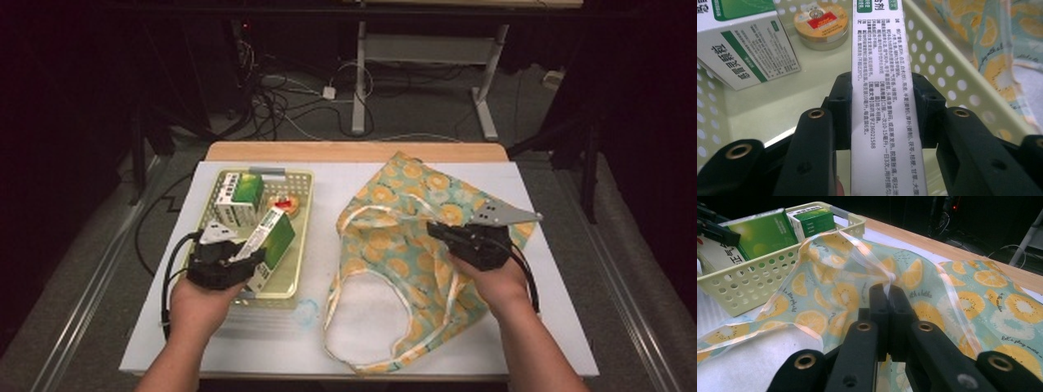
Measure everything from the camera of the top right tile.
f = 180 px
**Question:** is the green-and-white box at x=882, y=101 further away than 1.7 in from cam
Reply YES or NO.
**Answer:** YES

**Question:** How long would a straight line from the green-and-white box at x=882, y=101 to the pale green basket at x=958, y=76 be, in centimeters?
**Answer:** 9.5 cm

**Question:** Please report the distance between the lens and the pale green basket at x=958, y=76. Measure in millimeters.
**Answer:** 140 mm

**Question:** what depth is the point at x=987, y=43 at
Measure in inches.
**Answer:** 7.9 in

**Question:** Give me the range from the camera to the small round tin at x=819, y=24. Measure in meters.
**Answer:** 0.225 m

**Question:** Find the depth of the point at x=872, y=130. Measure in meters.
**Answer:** 0.069 m

